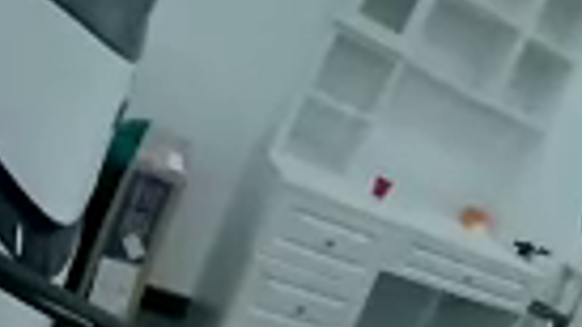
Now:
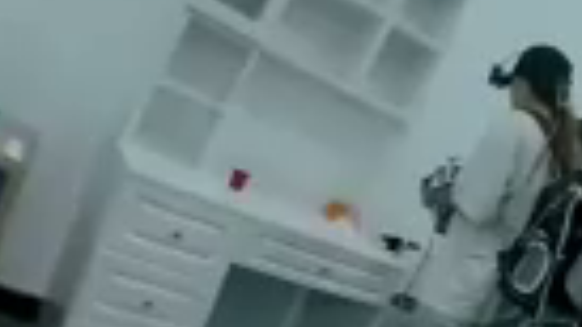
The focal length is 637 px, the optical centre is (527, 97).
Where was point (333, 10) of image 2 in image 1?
[472, 22]
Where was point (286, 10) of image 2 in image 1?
[428, 23]
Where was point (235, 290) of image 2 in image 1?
[380, 295]
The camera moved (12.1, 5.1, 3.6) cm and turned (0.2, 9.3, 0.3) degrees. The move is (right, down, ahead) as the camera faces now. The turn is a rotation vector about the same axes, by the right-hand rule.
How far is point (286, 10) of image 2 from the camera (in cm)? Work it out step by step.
Match in image 1: (428, 23)
Lens distortion: too large to triangulate
Depth ~ 216.6 cm
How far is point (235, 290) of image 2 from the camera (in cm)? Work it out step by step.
Match in image 1: (380, 295)
Lens distortion: too large to triangulate
Depth ~ 233.6 cm
